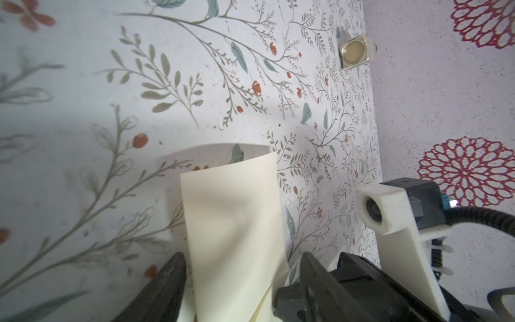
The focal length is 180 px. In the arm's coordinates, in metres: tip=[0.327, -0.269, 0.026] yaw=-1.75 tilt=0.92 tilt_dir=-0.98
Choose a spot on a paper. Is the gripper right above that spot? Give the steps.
Paper: pixel (233, 217)
Where the gripper would land: (219, 253)
Offset right in the image ≈ 0.009 m
Offset up in the image ≈ 0.019 m
Image right, in the arm's axes = (cos(yaw), sin(yaw)) = (cos(-1.75), sin(-1.75)) = (-0.178, -0.984)
Image up, in the arm's axes = (-sin(yaw), cos(yaw)) = (0.984, -0.178)
Move = offset right × image right + offset up × image up = 0.009 × (-0.178, -0.984) + 0.019 × (0.984, -0.178) = (0.017, -0.012) m
Goal = tip + move = (0.327, -0.269) + (0.017, -0.012) = (0.344, -0.281) m
Length of the move = √(0.017² + (-0.012)²) = 0.021 m
Lined up (within 0.02 m)? 0.021 ≥ 0.02, so no
